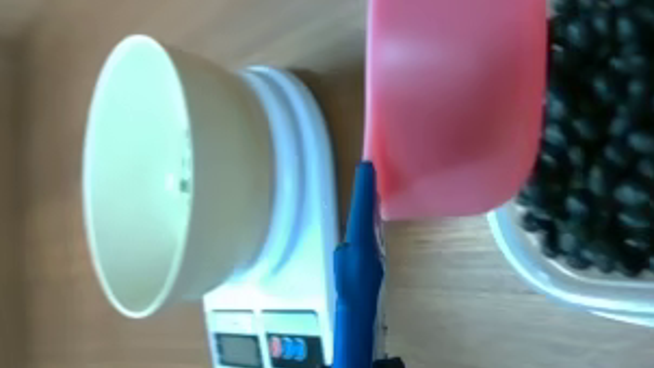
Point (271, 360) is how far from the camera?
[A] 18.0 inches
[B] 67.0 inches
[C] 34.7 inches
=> A
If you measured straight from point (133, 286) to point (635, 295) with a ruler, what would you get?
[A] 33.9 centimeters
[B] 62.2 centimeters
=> A
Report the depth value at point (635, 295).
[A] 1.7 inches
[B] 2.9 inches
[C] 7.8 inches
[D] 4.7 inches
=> C
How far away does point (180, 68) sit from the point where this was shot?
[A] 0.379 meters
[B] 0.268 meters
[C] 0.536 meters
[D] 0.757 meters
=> A
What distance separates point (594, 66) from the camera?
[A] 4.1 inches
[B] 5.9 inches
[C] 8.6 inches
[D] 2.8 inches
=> C
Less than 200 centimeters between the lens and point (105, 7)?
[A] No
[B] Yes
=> B
